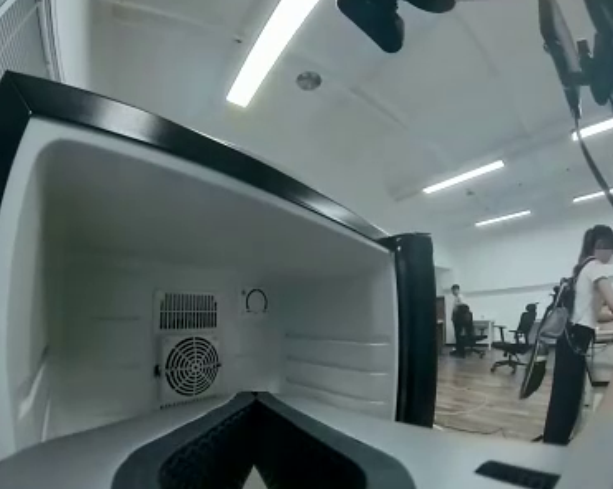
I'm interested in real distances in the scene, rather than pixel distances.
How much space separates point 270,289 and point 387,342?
21.2cm

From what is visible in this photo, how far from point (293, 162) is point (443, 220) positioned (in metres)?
3.959

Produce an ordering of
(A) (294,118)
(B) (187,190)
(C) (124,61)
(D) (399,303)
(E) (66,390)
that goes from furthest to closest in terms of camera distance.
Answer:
(A) (294,118)
(C) (124,61)
(D) (399,303)
(E) (66,390)
(B) (187,190)

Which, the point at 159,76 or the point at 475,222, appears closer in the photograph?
the point at 159,76

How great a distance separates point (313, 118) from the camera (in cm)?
312.1

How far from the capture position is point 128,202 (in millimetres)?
125

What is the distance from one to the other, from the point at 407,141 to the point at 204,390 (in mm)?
4124

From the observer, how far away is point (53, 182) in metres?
0.081

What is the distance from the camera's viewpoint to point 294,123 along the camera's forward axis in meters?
3.138

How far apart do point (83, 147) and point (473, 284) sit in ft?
21.917

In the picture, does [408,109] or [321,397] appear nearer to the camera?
[321,397]

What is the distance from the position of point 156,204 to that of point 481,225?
22.735 ft

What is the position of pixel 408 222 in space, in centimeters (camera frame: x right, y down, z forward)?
(220.9, -49.6, 543.2)

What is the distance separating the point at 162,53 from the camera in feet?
6.221

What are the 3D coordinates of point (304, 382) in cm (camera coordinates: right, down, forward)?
(0.4, 22.4, 37.5)

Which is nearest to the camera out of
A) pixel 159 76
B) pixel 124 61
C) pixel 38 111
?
pixel 38 111

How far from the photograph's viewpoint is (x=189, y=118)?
2.696 m

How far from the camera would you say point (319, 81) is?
6.257 ft

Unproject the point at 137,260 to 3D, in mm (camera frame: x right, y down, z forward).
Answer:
(-200, 16, 255)

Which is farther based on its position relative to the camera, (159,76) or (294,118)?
(294,118)

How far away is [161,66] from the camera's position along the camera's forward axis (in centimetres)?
201.4

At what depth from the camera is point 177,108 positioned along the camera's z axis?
2.521 meters

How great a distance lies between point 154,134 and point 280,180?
0.298 ft
